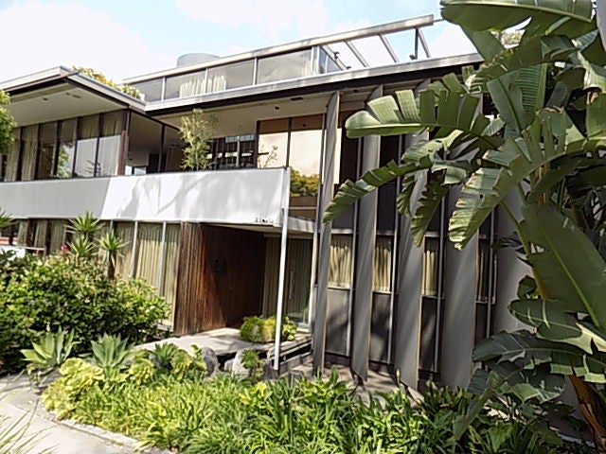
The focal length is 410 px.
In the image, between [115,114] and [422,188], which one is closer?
[422,188]

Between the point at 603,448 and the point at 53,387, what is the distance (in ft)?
20.2

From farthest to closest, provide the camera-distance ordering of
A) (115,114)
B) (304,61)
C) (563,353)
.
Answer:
1. (115,114)
2. (304,61)
3. (563,353)

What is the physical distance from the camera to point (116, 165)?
37.8ft

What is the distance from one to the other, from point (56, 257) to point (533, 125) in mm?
8814

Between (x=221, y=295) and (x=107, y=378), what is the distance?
5.17 meters

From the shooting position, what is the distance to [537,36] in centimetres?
347

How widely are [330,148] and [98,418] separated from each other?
21.3 feet

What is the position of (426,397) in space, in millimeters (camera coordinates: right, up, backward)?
(1393, -1926, -4578)

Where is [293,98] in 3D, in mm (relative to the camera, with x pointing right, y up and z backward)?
(-236, 3040, -9625)

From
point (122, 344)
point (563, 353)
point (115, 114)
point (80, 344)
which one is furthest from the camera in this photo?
point (115, 114)

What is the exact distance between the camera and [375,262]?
881 cm

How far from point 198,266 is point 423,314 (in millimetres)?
5162

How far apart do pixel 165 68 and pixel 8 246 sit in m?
7.11

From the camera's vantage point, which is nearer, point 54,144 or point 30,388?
point 30,388

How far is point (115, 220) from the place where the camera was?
426 inches

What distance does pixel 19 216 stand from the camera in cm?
1255

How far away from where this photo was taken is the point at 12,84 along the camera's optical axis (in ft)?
34.7

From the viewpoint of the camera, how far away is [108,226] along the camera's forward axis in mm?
10945

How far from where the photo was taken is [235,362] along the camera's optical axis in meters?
7.19

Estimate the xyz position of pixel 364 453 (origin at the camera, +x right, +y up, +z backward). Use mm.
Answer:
(547, -2030, -3637)

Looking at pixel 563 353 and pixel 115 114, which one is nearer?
pixel 563 353

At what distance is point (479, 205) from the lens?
3.20m
